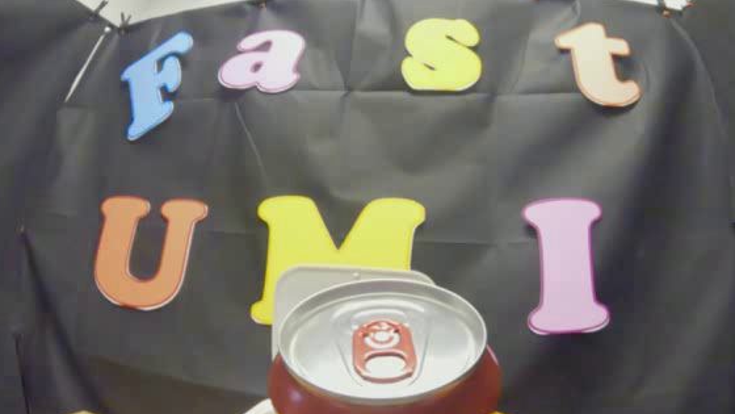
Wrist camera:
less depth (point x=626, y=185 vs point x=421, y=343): point x=421, y=343
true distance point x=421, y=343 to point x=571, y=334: 72.9 centimetres
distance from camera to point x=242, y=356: 79.6 centimetres
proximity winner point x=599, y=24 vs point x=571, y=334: point x=571, y=334
